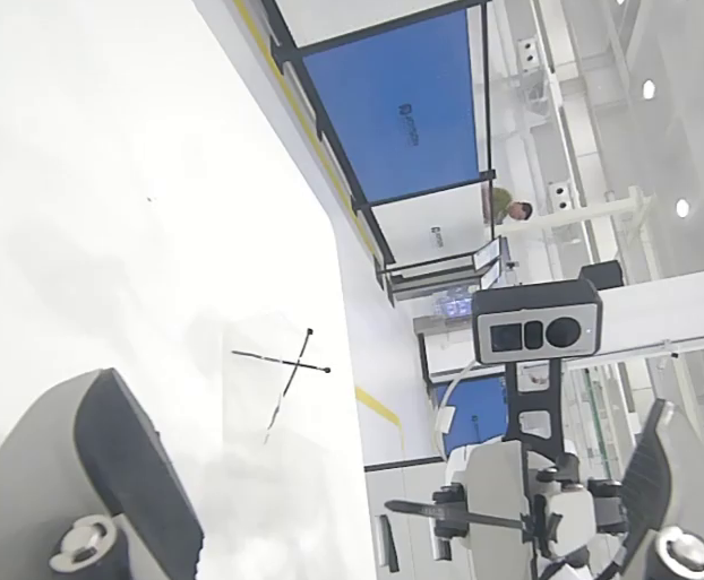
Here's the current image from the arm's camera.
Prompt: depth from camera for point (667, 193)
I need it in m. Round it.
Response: 4.9 metres

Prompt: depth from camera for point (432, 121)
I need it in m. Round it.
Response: 3.0 metres

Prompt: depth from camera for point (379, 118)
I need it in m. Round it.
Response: 2.9 metres

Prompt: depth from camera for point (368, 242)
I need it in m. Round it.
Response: 3.9 metres

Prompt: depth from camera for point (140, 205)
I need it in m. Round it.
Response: 0.3 metres

